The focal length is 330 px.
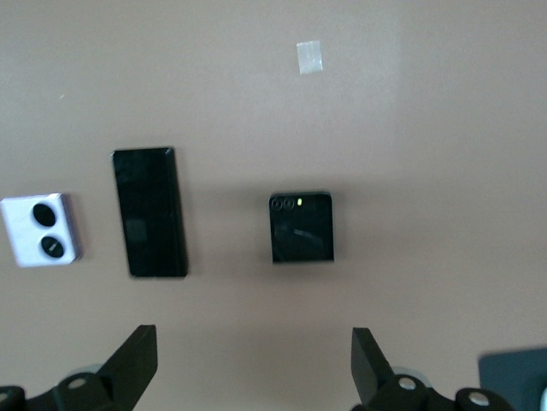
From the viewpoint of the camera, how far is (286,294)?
40.7cm

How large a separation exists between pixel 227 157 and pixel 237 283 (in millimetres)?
153

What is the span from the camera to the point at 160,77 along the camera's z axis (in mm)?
357

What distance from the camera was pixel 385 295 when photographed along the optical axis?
1.308 ft

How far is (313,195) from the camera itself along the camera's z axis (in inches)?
14.30

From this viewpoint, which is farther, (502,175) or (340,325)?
(340,325)

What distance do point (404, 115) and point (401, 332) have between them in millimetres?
260

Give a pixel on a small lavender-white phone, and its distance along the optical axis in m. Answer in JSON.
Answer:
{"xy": [41, 230], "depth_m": 0.392}

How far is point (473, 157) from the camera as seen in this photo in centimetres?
35.5

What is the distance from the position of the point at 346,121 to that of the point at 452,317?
0.880 ft

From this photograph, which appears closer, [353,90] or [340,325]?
[353,90]

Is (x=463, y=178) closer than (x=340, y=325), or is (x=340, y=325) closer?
(x=463, y=178)

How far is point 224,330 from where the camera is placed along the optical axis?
0.424 m

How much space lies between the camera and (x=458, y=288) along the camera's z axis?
0.390 metres

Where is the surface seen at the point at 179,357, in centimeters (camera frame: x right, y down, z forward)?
(-12.9, 19.7, 43.7)

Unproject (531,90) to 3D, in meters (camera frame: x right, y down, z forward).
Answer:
(0.260, -0.121, 0.336)

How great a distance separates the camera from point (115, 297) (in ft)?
1.391

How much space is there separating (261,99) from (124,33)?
161 mm
